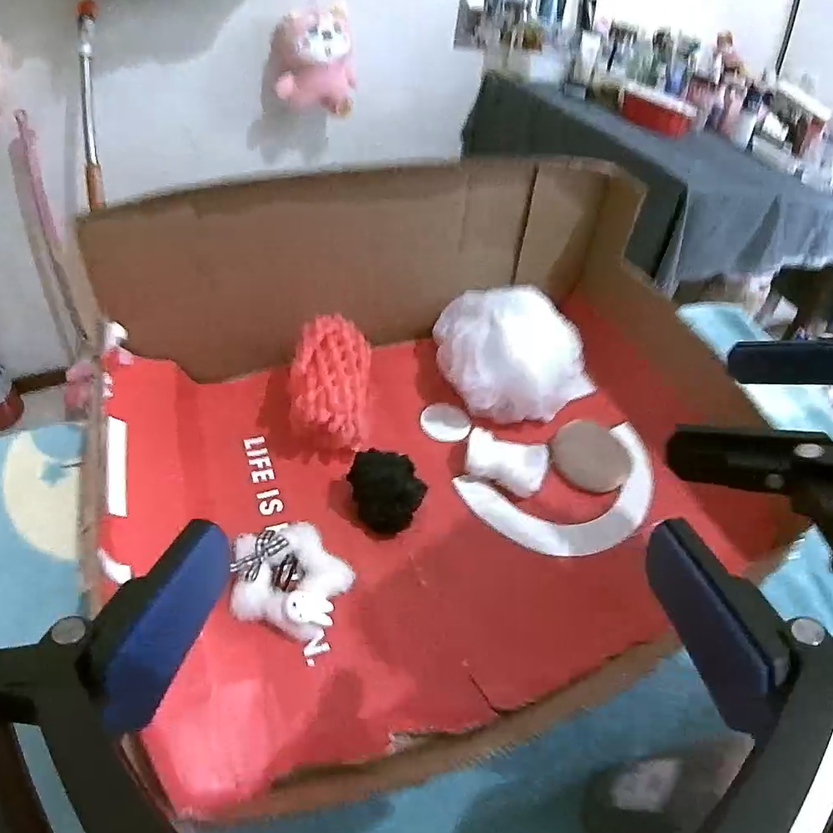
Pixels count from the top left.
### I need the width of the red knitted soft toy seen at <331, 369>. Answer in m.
0.044 metres.

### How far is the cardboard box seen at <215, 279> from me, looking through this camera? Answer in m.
0.273 metres.

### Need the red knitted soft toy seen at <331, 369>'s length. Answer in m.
0.076 metres.

